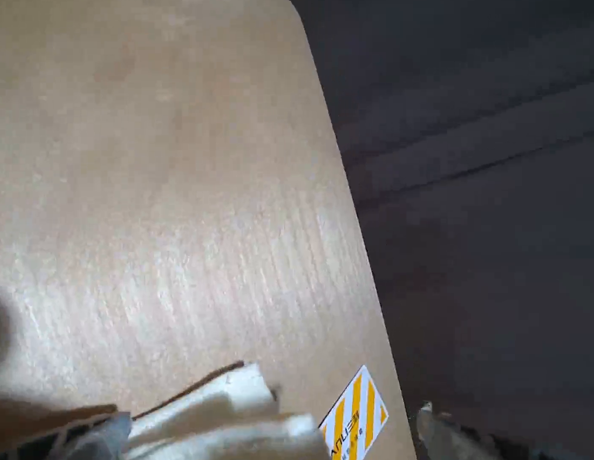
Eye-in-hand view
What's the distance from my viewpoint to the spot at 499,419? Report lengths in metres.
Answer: 0.732 m
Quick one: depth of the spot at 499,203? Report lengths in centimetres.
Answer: 69.1 cm
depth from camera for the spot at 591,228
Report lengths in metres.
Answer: 0.607 m
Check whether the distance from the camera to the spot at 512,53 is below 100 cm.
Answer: Yes
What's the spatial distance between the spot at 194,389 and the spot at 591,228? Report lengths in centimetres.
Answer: 67.8 cm
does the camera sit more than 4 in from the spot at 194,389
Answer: Yes
